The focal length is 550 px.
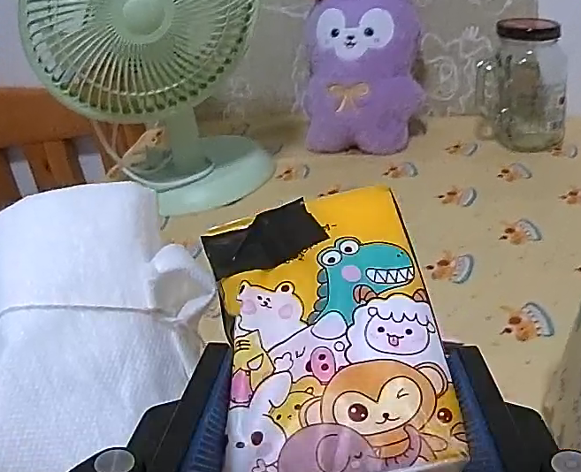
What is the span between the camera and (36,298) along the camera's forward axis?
12.4 cm

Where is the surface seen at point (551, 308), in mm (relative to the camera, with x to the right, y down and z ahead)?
(178, 51, 343)

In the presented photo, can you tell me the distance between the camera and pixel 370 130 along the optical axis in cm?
59.2

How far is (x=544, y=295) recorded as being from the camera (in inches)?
13.99

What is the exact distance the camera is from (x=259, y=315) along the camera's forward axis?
121 mm

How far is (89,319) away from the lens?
126mm

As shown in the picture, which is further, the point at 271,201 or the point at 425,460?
the point at 271,201

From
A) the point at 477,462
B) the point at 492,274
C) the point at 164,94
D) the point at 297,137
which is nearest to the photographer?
the point at 477,462

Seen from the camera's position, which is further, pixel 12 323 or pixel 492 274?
pixel 492 274

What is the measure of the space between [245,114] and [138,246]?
63.4 cm

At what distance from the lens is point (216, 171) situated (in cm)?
58.4

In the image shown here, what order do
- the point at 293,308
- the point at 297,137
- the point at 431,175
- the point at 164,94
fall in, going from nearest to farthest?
the point at 293,308 < the point at 164,94 < the point at 431,175 < the point at 297,137

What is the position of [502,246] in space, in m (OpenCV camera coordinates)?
(0.170, 0.009, 0.417)

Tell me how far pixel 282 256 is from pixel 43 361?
63 mm

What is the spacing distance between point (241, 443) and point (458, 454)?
42 millimetres

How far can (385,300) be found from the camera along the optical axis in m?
0.116

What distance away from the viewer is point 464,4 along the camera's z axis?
0.602 metres

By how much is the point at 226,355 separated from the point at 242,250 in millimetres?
29

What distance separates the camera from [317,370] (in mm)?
108

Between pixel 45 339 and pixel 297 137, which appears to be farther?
pixel 297 137

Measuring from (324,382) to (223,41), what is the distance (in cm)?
42.6

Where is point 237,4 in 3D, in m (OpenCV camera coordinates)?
(-0.051, -0.206, 0.457)

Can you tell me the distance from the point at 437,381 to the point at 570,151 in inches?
21.18
